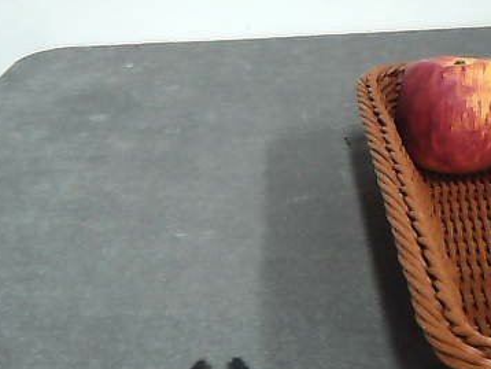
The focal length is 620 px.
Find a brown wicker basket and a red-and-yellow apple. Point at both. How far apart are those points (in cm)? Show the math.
Brown wicker basket: at (482, 237), depth ≈ 33.7 cm
Red-and-yellow apple: at (458, 100), depth ≈ 35.4 cm
Difference in the image plane ≈ 7.8 cm
Depth difference = 35.4 − 33.7 = 1.7 cm
Total distance = √(difference in the image plane² + depth difference²) = √(7.8² + 1.7²) = 8.0 cm
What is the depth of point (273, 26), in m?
0.696
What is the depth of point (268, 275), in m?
0.340
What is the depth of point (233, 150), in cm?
47.2
